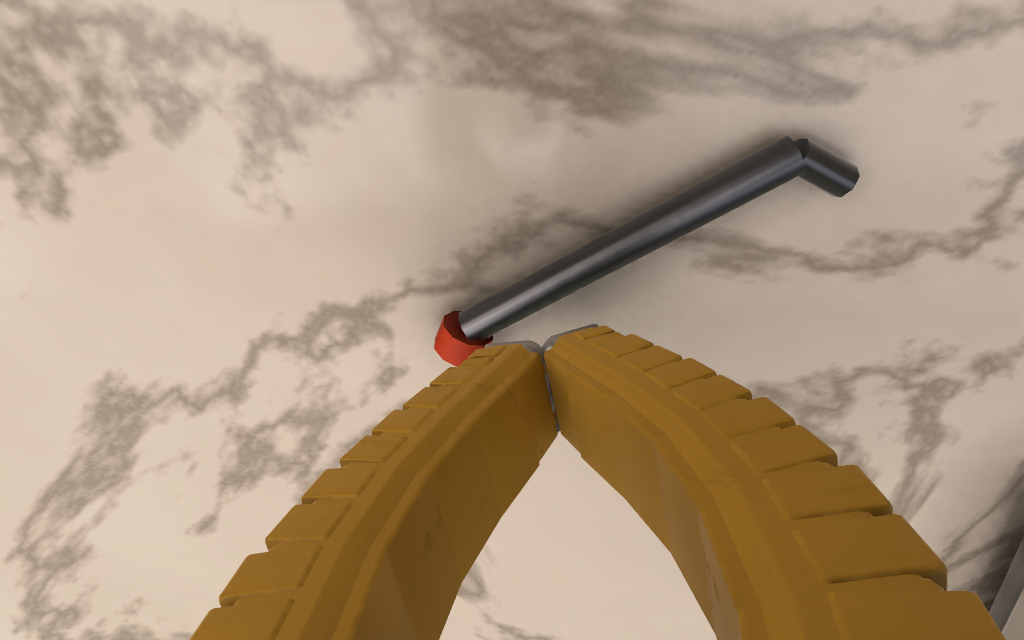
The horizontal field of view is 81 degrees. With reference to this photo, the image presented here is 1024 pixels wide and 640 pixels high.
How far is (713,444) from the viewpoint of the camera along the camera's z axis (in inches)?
3.77

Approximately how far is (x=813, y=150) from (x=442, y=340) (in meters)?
0.122

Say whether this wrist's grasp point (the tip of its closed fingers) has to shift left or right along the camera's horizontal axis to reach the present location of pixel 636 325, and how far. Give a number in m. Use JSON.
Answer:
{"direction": "right", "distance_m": 0.033}

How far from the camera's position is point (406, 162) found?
17.4 cm

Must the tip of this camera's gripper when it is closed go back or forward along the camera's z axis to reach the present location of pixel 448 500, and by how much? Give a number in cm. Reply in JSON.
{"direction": "back", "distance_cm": 5.1}

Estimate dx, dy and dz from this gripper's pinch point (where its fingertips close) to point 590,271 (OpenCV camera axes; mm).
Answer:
(13, -32, 13)

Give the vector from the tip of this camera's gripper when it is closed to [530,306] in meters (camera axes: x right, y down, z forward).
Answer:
(-0.005, -0.022, 0.019)

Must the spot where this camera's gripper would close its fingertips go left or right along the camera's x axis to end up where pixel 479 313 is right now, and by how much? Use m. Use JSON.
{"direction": "left", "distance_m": 0.021}

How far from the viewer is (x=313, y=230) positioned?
0.612ft

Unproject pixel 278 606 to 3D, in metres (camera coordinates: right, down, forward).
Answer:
(-0.032, 0.039, 0.081)

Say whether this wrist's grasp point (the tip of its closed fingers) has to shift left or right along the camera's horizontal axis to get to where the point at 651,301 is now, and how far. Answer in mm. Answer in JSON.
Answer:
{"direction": "right", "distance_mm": 37}

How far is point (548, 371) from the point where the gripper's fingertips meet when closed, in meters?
0.011

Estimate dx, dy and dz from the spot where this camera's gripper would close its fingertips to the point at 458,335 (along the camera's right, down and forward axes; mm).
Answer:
(-28, -13, 25)

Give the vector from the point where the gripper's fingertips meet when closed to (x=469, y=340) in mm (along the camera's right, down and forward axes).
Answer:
(-25, -11, 25)

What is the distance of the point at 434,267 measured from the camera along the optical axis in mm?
195

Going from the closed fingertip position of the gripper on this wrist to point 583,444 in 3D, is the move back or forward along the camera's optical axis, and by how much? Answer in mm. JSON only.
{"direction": "back", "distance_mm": 21}

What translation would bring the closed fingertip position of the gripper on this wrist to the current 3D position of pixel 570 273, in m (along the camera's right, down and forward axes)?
(0.007, -0.032, 0.014)

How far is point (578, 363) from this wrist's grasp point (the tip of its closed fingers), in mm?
27
